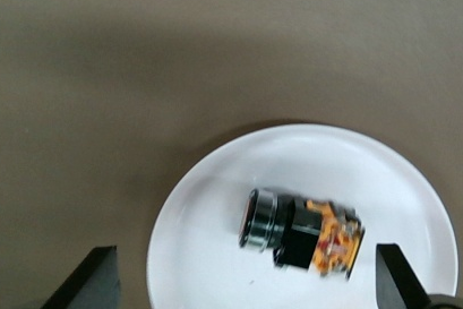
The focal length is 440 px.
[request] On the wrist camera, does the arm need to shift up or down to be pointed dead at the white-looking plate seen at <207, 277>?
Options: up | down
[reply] down
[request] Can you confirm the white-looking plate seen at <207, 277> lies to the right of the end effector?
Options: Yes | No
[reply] No
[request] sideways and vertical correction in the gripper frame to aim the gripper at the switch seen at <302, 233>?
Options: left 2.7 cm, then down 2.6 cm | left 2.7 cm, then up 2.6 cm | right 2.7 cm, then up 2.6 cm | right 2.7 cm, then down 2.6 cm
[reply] right 2.7 cm, then down 2.6 cm
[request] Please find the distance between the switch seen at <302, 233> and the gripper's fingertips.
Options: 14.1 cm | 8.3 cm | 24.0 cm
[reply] 8.3 cm
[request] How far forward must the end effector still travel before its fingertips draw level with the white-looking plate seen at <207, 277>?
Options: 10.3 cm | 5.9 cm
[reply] 10.3 cm
